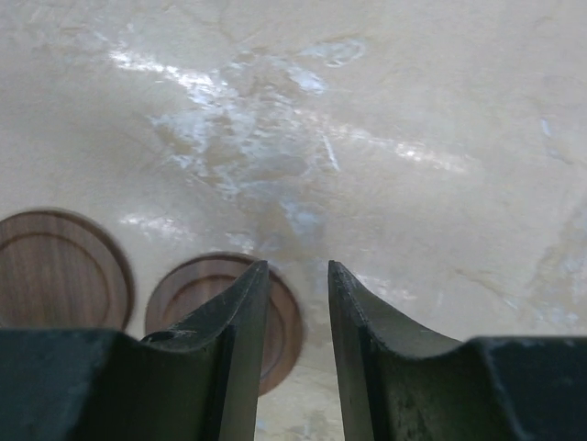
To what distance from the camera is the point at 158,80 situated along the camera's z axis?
0.602 feet

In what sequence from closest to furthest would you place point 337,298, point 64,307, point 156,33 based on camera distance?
point 337,298 < point 156,33 < point 64,307

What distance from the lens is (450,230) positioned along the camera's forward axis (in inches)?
7.83

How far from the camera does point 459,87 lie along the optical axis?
0.607ft

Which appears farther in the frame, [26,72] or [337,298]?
[26,72]

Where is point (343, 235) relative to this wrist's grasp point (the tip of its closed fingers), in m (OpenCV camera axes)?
(0.025, -0.013, 0.050)

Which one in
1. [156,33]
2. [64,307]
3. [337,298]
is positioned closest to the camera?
[337,298]

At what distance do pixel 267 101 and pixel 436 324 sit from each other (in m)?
0.157

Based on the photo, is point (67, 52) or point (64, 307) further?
point (64, 307)

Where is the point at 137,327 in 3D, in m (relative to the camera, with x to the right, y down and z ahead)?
(-0.095, 0.059, 0.208)

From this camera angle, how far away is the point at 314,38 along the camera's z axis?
7.09 inches

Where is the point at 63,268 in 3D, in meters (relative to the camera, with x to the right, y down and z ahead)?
(-0.130, 0.023, 0.196)

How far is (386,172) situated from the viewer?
0.193m

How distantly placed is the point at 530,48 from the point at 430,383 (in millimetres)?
204

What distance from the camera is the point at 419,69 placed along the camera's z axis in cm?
18.3

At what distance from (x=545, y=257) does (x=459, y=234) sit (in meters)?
0.052

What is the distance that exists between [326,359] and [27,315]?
17.4cm

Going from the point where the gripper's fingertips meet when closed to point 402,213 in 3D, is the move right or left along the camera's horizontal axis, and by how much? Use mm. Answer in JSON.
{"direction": "right", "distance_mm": 57}

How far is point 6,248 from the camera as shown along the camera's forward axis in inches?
7.61

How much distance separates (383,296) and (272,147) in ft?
0.340

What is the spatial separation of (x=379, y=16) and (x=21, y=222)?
0.215 metres

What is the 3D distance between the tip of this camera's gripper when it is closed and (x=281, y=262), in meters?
0.053

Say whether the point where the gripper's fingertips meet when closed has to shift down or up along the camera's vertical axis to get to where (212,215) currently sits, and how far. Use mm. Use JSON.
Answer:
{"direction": "up", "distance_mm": 24}

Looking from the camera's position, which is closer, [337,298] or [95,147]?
[337,298]

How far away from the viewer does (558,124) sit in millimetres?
188

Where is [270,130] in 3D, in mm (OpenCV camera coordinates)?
(-16, -50, 189)

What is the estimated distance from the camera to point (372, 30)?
180 mm
